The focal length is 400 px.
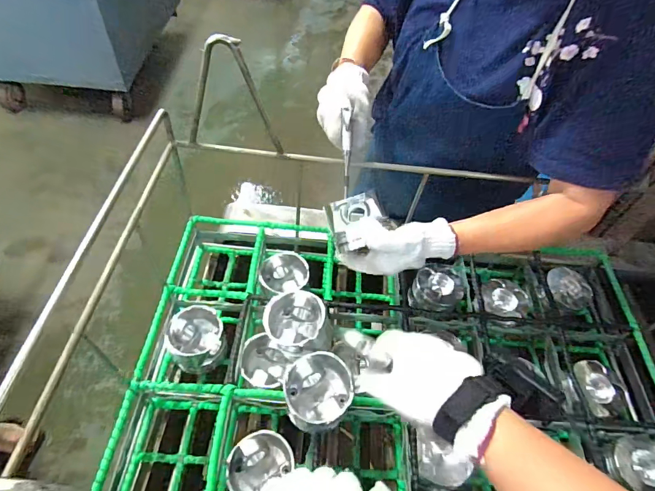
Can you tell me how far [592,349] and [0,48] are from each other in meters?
2.505

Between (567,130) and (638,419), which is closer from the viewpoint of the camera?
(567,130)

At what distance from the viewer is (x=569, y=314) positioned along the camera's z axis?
736 millimetres

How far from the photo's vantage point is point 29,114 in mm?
2058

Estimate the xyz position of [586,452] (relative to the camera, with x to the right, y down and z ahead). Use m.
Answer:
(0.384, 0.307, 0.586)

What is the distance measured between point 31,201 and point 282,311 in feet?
7.501

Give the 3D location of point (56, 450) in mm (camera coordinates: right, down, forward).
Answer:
(-833, 629, 1218)

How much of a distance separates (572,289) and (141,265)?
136.3 cm

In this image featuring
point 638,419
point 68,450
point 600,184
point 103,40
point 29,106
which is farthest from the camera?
point 29,106

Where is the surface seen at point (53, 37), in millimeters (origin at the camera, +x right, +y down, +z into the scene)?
(-1219, -926, 1782)

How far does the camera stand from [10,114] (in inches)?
81.15

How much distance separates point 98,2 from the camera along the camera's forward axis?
1.644m

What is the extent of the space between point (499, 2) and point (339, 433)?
662 mm

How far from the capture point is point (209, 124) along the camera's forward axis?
7.053 ft

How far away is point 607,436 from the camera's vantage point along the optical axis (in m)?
0.586

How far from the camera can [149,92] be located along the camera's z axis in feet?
7.164

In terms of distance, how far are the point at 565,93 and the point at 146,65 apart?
85.09 inches

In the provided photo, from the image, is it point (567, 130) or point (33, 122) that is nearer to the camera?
point (567, 130)

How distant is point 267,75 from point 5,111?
1353 mm

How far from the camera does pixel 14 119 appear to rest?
6.838ft

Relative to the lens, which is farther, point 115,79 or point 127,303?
point 115,79

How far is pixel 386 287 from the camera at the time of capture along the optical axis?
0.805 meters

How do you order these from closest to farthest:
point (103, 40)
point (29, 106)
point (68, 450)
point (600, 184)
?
point (600, 184) < point (68, 450) < point (103, 40) < point (29, 106)
